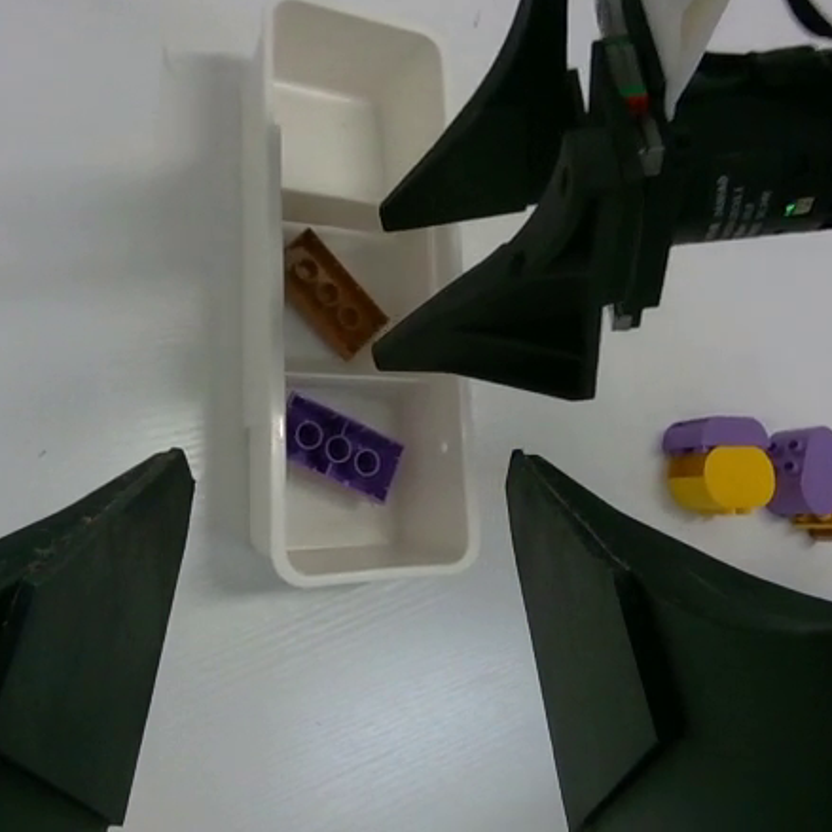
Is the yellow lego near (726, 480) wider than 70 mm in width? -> no
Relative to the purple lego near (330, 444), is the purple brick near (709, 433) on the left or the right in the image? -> right
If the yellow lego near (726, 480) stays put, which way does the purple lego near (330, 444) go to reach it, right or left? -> right
